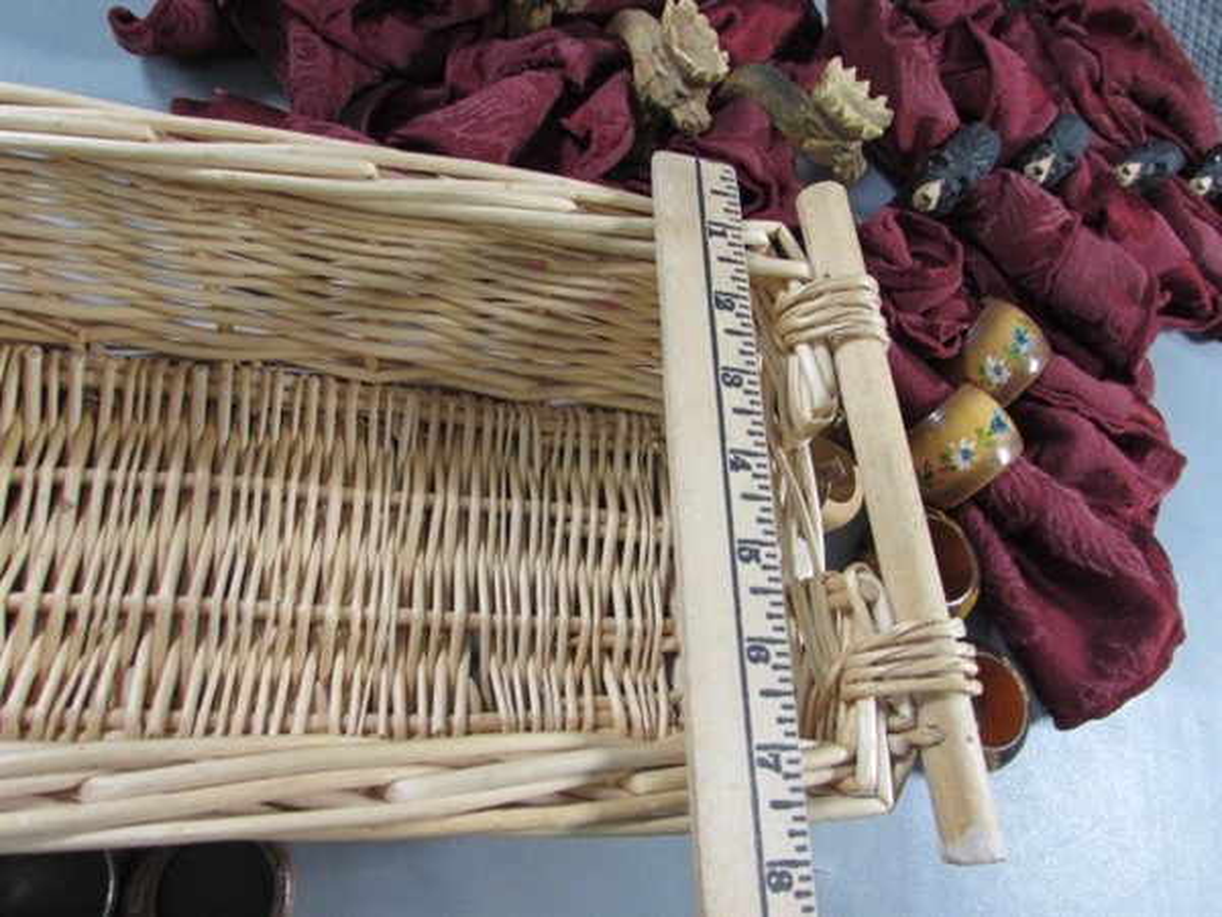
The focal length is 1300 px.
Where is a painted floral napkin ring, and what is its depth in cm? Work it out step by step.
Position in the image: (1001, 708)
Opposite edges: (990, 646), (1005, 765)
Span in the image = √((1005 - 990)² + (765 - 646)²) = 120 px
True span ≈ 4.1 cm
Depth = focal length × true span / span in the image = 1300 × 4.1 / 120 = 44.4 cm
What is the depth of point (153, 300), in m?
0.39
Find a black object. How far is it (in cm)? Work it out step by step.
Position in the image: (952, 172)
Opposite edges: (907, 208), (994, 131)
Span in the image = √((994 - 907)² + (208 - 131)²) = 116 px
True span ≈ 4.6 cm
Depth = focal length × true span / span in the image = 1300 × 4.6 / 116 = 51.6 cm
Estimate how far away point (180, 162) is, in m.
0.34
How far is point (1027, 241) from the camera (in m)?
0.52
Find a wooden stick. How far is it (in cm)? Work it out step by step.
Position in the image: (903, 536)
Opposite edges: (817, 188), (976, 860)
Span in the image = √((976 - 817)² + (860 - 188)²) = 691 px
True span ≈ 17.3 cm
Depth = focal length × true span / span in the image = 1300 × 17.3 / 691 = 32.5 cm
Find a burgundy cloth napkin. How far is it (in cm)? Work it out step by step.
Position in the image: (1053, 492)
Opposite edges: (915, 214), (1143, 687)
Span in the image = √((1143 - 915)² + (687 - 214)²) = 525 px
True span ≈ 19.4 cm
Depth = focal length × true span / span in the image = 1300 × 19.4 / 525 = 48.0 cm
